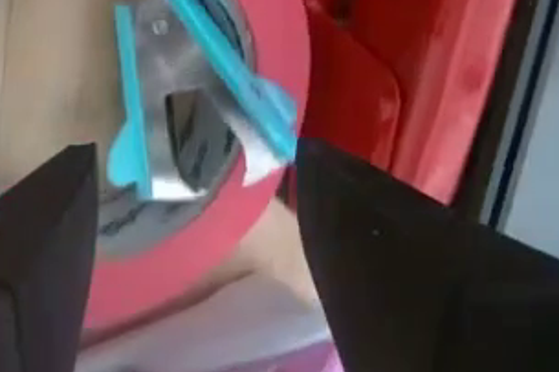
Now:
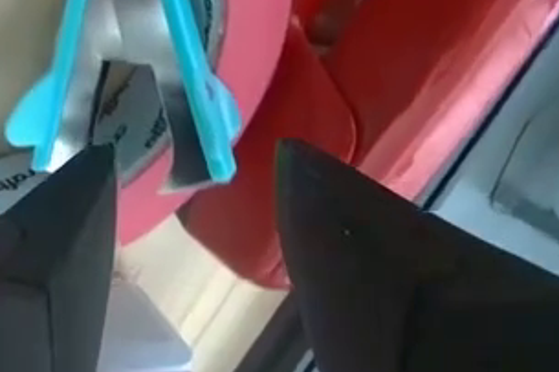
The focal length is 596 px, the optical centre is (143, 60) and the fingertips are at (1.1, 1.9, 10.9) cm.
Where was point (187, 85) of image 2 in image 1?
[235, 93]
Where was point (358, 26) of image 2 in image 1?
out of view
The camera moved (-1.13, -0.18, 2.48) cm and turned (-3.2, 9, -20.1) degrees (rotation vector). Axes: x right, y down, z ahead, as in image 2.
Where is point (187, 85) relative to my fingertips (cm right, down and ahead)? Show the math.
Same point in image 1: (235, 93)
Lens distortion: small
With the camera's turn undone = (235, 93) rotated by (3.2, -9, 20.1) degrees = (131, 73)
Shift in x = 131 - 187 = -56 px
Pixels from centre = 131 - 143 = -12 px
Depth = (focal length · move right - pixels from centre · move ahead) / shift = (596 · (-1.13) - (-12) · 2.48) / (-56) = (-673.48 - (-29.76)) / (-56) = -643.72 / (-56) = 11.5 cm
Right of the camera = (x - centre x) · depth / focal length = (187 - 143) · 11.5 / 596 = 0.8 cm
Down from the camera = (y - centre y) · depth / focal length = (85 - 60) · 11.5 / 596 = 0.5 cm
From the fingertips = (right, down, depth) - fingertips = (0.8, 0.5, 11.5) - (1.1, 1.9, 10.9) = (-0.3, -1.4, 0.6) cm
Between the fingers? maybe
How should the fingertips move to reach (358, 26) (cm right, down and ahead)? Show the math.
Same point in image 1: out of view, so can't triangulate
Depth ≈ 13.5 cm
Right of the camera = (x - centre x) · depth / focal length = (358 - 143) · 13.5 / 596 = 4.9 cm
Down from the camera = (y - centre y) · depth / focal length = (26 - 60) · 13.5 / 596 = -0.8 cm
From the fingertips = (right, down, depth) - fingertips = (4.9, -0.8, 13.5) - (1.1, 1.9, 10.9) = (3.8, -2.7, 2.6) cm
Between the fingers? no
